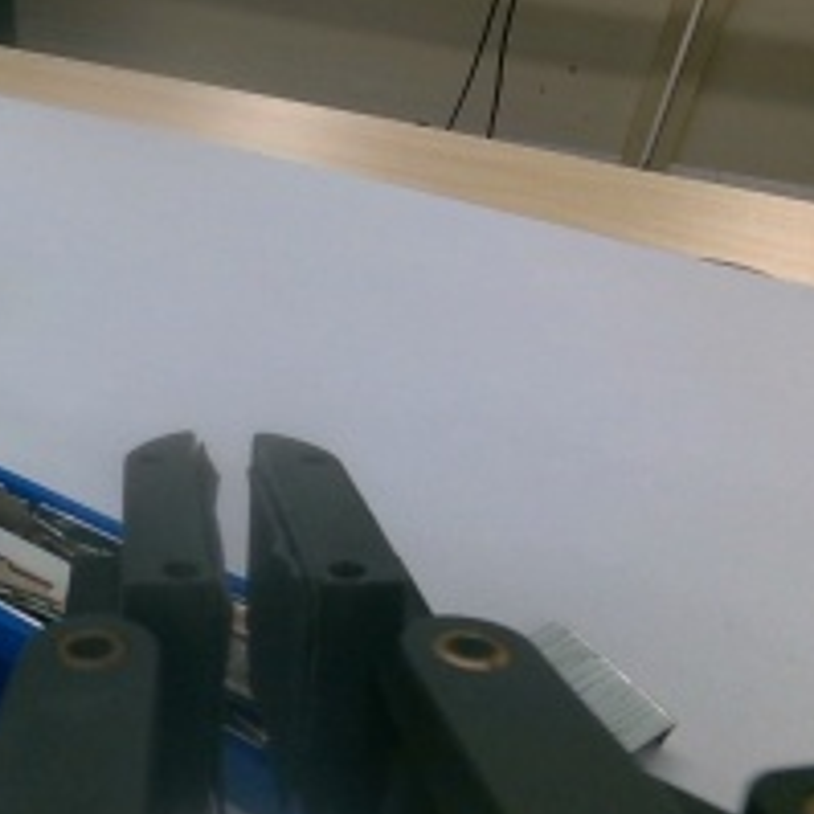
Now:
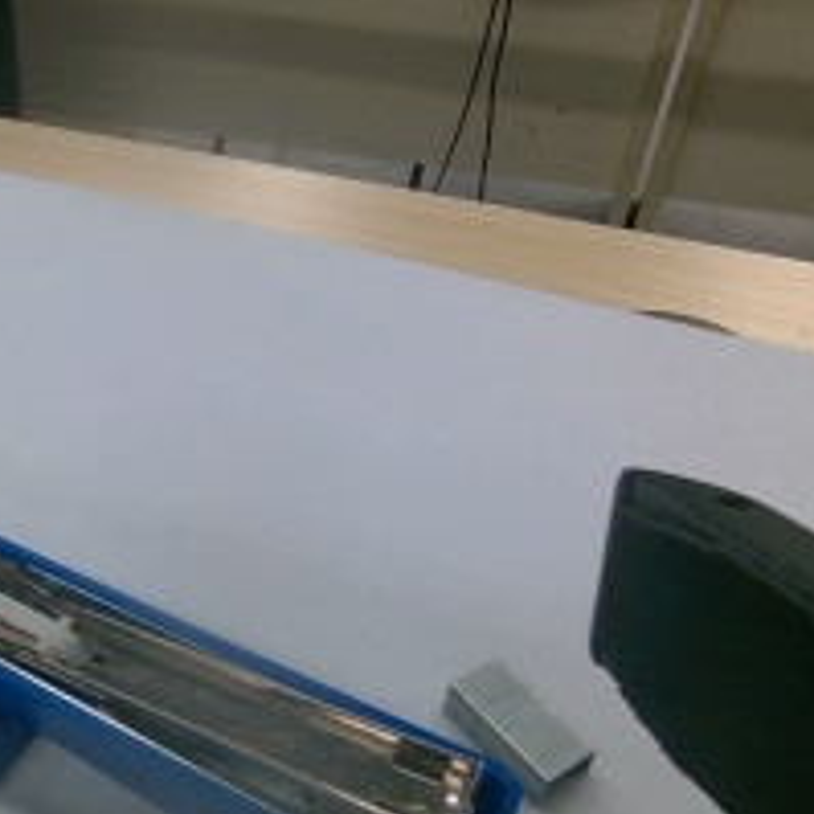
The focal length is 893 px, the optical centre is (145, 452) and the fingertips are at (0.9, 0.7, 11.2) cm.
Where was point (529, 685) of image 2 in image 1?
[596, 649]
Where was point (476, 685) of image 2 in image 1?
[542, 646]
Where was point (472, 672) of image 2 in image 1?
[535, 633]
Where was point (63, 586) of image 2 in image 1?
[79, 526]
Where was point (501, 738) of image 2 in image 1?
[583, 705]
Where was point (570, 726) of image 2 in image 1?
[645, 694]
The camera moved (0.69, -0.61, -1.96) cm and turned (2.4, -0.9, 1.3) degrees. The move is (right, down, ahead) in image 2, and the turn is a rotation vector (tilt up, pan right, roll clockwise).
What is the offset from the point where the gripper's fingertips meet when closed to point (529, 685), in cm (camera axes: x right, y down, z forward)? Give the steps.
Same point in image 1: (596, 649)
Lens distortion: small
With the camera's turn undone = (596, 649) rotated by (-2.4, 0.9, -1.3) degrees = (623, 680)
Shift in x = 623 - 529 = 94 px
Pixels from centre = 623 - 145 = 478 px
Depth = (focal length * move right - pixels from centre * move ahead) / shift = (893 * 0.69 - 478 * (-1.96)) / 94 = (616.17 - (-936.88)) / 94 = 1553.05 / 94 = 16.5 cm
Right of the camera = (x - centre x) * depth / focal length = (529 - 145) * 16.5 / 893 = 7.1 cm
Down from the camera = (y - centre y) * depth / focal length = (685 - 452) * 16.5 / 893 = 4.3 cm
Offset = (right, down, depth) - fingertips = (7.1, 4.3, 16.5) - (0.9, 0.7, 11.2) = (6.2, 3.6, 5.3) cm
Is that point where the fingertips would close? no
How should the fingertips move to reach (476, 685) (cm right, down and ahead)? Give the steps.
Same point in image 1: (542, 646)
Lens distortion: small
With the camera's turn undone = (542, 646) rotated by (-2.4, 0.9, -1.3) degrees = (568, 678)
Shift in x = 568 - 476 = 92 px
Pixels from centre = 568 - 145 = 423 px
Depth = (focal length * move right - pixels from centre * move ahead) / shift = (893 * 0.69 - 423 * (-1.96)) / 92 = (616.17 - (-829.08)) / 92 = 1445.25 / 92 = 15.7 cm
Right of the camera = (x - centre x) * depth / focal length = (476 - 145) * 15.7 / 893 = 5.8 cm
Down from the camera = (y - centre y) * depth / focal length = (685 - 452) * 15.7 / 893 = 4.1 cm
Offset = (right, down, depth) - fingertips = (5.8, 4.1, 15.7) - (0.9, 0.7, 11.2) = (4.9, 3.4, 4.5) cm
Is that point where the fingertips would close? no
